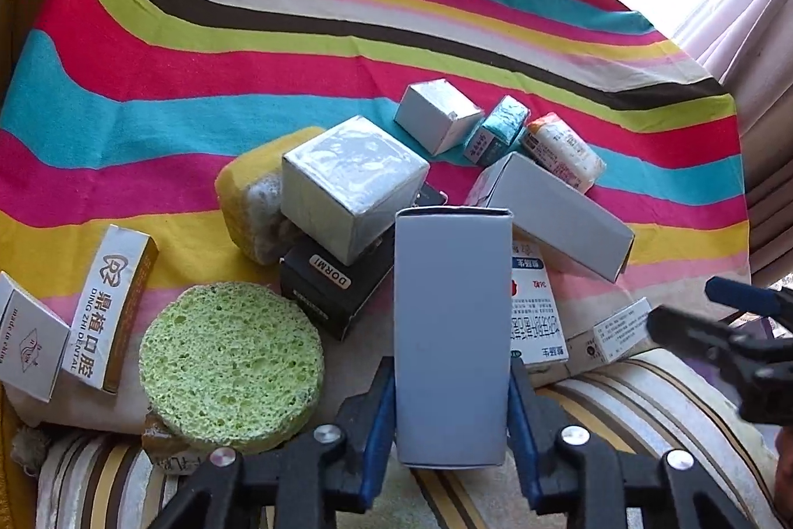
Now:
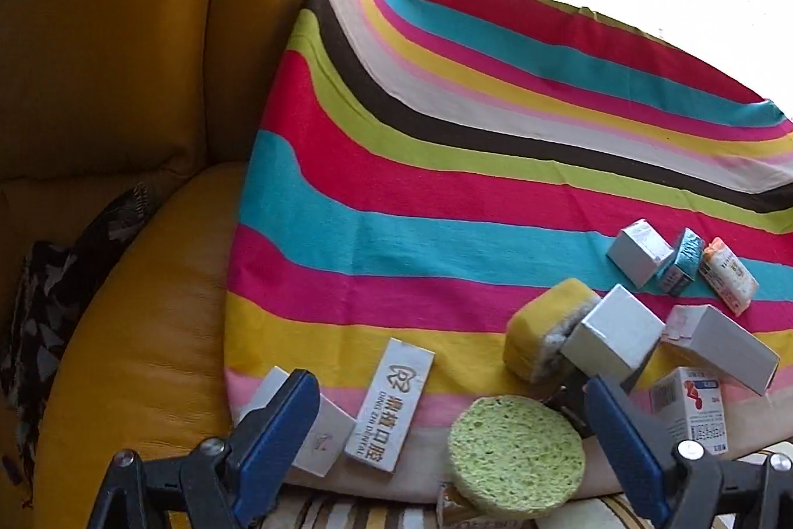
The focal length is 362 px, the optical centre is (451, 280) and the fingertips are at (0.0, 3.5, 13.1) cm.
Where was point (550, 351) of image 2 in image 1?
[264, 212]
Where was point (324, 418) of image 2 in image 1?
[23, 322]
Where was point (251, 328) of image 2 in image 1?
out of view
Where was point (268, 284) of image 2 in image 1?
[18, 190]
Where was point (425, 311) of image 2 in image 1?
[160, 195]
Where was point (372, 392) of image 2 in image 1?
[85, 291]
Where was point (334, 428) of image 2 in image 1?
[44, 336]
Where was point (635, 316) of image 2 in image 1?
[373, 152]
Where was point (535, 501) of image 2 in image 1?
[233, 428]
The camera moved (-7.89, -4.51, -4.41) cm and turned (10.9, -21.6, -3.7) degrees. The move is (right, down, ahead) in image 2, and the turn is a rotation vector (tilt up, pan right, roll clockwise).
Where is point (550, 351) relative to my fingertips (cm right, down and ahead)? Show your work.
In image 1: (264, 212)
Lens distortion: too large to triangulate
Estimated depth ≈ 20.0 cm
Right of the camera ≈ 5.7 cm
Down from the camera ≈ 4.1 cm
From the fingertips = (right, down, depth) - fingertips = (5.7, 4.1, 20.0) - (0.0, 3.5, 13.1) = (5.7, 0.6, 6.9) cm
Would the fingertips close on that exact spot? no
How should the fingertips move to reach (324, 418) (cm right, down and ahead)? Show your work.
In image 1: (23, 322)
Lens distortion: too large to triangulate
Estimated depth ≈ 17.6 cm
Right of the camera ≈ -6.8 cm
Down from the camera ≈ 7.4 cm
From the fingertips = (right, down, depth) - fingertips = (-6.8, 7.4, 17.6) - (0.0, 3.5, 13.1) = (-6.8, 3.9, 4.5) cm
Would the fingertips close on that exact spot? no
